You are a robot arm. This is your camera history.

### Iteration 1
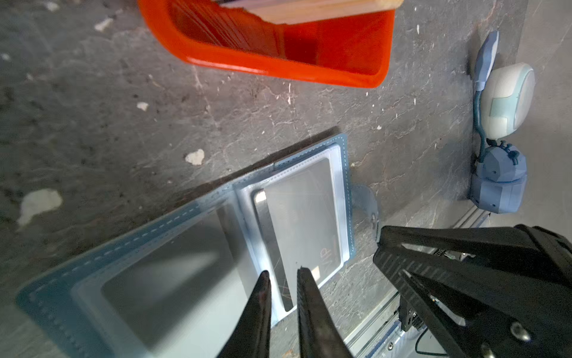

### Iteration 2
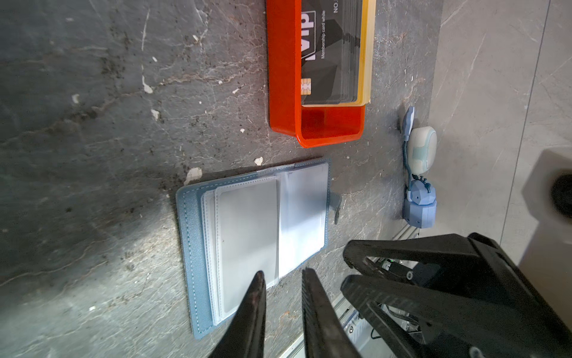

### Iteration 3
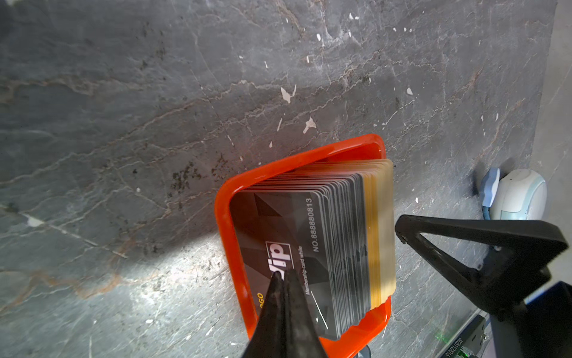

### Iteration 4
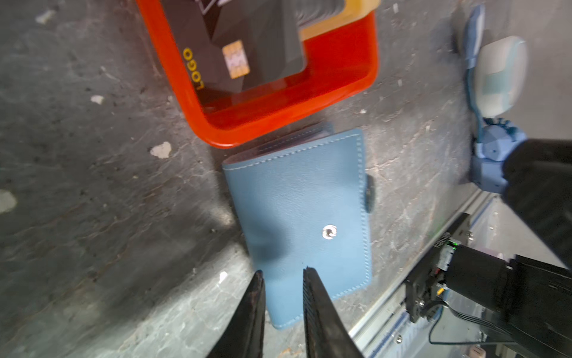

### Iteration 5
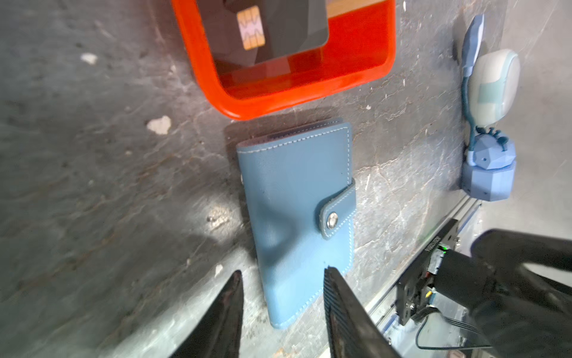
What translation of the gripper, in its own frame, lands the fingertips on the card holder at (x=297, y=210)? 7 mm right, 20 mm up and 27 mm forward, gripper frame.
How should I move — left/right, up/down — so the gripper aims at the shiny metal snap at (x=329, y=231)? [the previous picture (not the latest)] Shift 27 mm right and 4 mm up.
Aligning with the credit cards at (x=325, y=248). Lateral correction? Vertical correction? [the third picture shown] 20 mm right and 12 mm up, roughly.
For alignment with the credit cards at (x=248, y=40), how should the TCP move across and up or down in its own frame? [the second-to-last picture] Correction is 13 mm left and 94 mm up.
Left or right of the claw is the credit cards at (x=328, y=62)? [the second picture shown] Pretty sure it's right.
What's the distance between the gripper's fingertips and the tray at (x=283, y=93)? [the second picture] Close to 110 mm.
